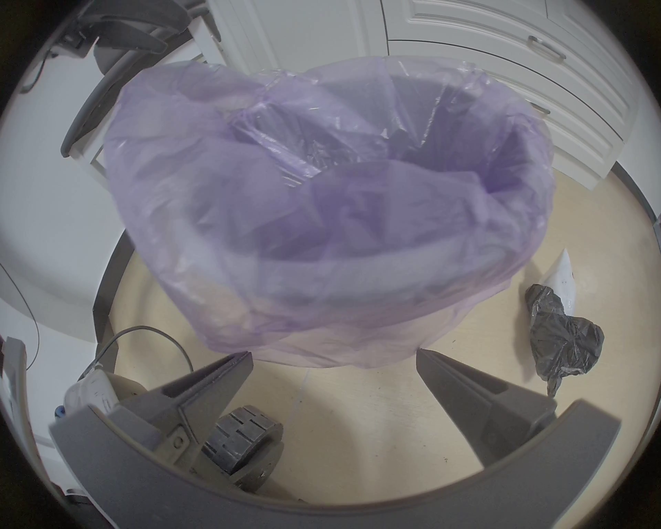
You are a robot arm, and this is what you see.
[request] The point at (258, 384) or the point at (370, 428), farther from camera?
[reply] The point at (258, 384).
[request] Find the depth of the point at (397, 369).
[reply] 22.2 centimetres.
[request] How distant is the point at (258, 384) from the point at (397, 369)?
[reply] 22.5 centimetres.
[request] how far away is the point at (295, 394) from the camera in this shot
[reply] 23.6 centimetres.
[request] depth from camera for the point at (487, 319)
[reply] 21.3 centimetres.
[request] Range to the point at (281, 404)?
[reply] 23.3 centimetres.
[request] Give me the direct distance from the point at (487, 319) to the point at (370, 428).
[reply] 23.7 centimetres.
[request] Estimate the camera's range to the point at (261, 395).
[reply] 24.3 centimetres.
